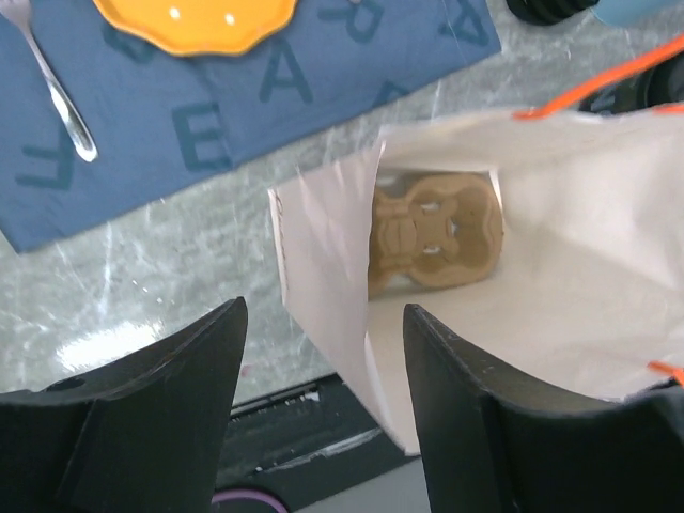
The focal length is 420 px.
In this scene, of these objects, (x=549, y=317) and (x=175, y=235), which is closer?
(x=549, y=317)

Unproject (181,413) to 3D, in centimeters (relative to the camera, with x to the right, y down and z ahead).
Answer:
(-3.5, 3.3, 9.0)

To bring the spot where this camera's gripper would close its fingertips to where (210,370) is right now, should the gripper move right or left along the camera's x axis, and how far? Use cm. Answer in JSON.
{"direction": "left", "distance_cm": 2.8}

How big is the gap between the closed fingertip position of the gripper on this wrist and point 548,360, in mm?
139

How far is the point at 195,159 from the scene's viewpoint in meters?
0.37

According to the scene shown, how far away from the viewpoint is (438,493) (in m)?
0.10

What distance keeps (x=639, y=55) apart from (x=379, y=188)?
1.244 feet

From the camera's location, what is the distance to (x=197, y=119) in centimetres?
36.3

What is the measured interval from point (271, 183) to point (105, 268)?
0.536ft

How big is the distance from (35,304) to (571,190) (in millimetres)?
438

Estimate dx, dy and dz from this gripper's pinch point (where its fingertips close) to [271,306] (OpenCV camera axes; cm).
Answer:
(-6.0, 2.8, 25.6)

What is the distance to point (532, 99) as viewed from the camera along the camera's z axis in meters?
0.47

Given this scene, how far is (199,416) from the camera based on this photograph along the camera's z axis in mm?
102

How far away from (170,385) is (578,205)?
1.024ft

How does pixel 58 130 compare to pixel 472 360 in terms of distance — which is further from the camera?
pixel 58 130

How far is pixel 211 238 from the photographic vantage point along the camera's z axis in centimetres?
38.2

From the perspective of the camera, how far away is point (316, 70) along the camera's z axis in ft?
1.28

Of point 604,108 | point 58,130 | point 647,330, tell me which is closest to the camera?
point 647,330

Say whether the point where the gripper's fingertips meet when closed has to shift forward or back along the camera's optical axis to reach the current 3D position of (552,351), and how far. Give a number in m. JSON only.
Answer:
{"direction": "forward", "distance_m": 0.080}

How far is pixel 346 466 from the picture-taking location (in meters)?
0.44

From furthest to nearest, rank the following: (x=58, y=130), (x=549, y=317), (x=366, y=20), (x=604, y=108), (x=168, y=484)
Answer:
(x=604, y=108) → (x=366, y=20) → (x=58, y=130) → (x=549, y=317) → (x=168, y=484)

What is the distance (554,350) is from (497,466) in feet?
0.64

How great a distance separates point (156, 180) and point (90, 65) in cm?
10.2

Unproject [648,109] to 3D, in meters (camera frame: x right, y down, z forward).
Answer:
(0.294, -0.143, 0.395)

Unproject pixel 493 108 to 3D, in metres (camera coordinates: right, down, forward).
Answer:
(0.166, -0.164, 0.452)

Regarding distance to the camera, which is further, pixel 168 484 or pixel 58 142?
pixel 58 142

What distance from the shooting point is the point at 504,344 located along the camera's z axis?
9.73 inches
